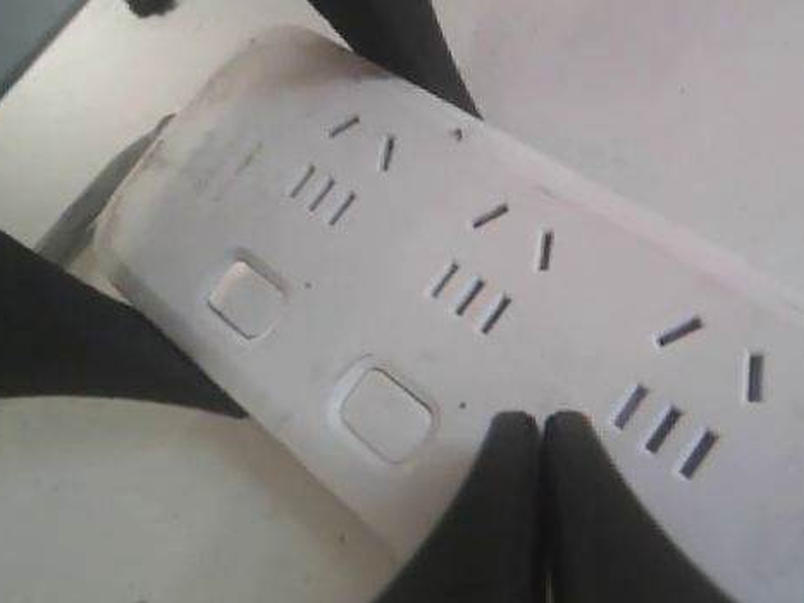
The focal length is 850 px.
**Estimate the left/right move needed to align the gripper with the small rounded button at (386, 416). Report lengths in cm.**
It comes to 2.1 cm left.

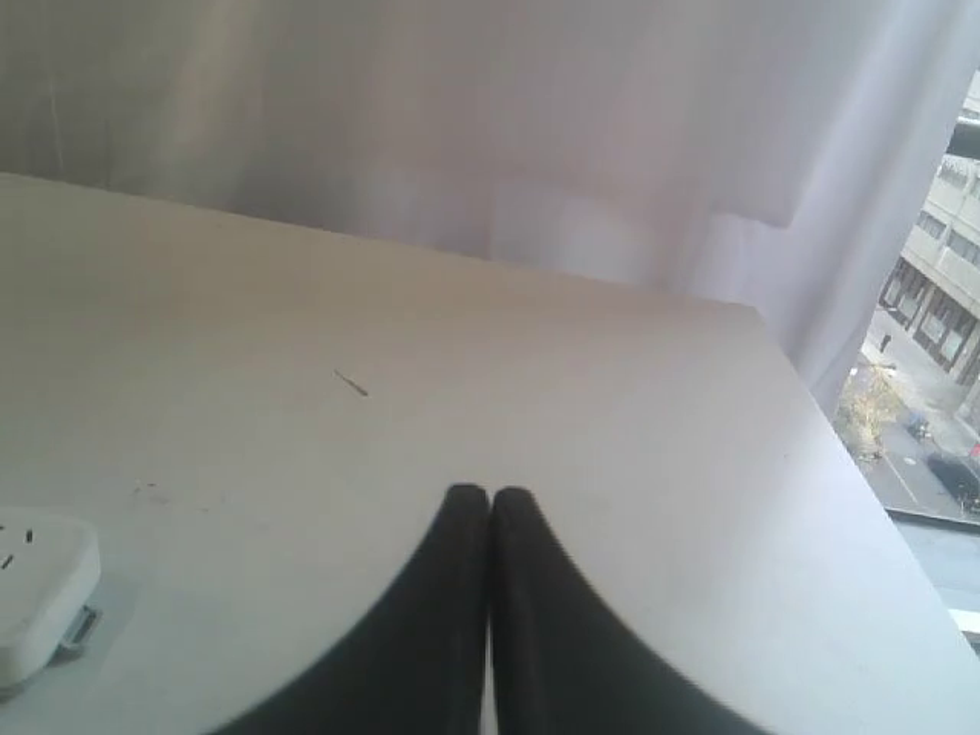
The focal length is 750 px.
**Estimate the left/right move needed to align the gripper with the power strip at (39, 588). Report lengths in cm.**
It comes to 16.0 cm left.

